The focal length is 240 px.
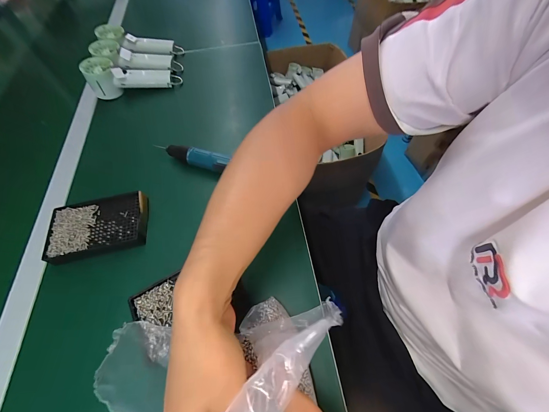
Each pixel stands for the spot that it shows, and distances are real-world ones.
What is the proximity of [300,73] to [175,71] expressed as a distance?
2.699 ft

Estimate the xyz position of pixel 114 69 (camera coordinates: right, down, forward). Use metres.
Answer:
(-0.330, -0.282, 0.496)

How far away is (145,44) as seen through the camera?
24.08 inches

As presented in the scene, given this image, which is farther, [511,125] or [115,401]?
[115,401]

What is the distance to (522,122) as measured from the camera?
164mm

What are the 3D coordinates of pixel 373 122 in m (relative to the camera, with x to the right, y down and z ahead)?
(0.110, -0.092, 0.267)

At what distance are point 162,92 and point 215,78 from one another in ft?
0.447

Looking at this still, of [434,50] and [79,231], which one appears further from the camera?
[79,231]

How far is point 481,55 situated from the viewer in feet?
0.555

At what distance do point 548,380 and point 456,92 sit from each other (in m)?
0.239

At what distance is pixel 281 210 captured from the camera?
0.870ft

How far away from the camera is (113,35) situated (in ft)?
1.954

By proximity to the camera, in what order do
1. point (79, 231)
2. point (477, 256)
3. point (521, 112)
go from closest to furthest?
point (521, 112) < point (477, 256) < point (79, 231)

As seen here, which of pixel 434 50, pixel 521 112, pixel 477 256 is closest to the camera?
pixel 521 112

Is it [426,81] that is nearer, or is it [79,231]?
[426,81]

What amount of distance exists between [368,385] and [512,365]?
0.242 metres

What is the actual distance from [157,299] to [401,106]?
0.353 meters

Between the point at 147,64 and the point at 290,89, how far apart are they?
0.802m

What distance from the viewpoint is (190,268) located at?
20.2 cm

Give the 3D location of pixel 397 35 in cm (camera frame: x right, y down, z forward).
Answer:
(10.4, -14.4, 20.3)

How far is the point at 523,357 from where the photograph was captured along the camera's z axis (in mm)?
206

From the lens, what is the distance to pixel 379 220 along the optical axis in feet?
1.645

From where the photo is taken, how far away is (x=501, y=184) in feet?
0.609
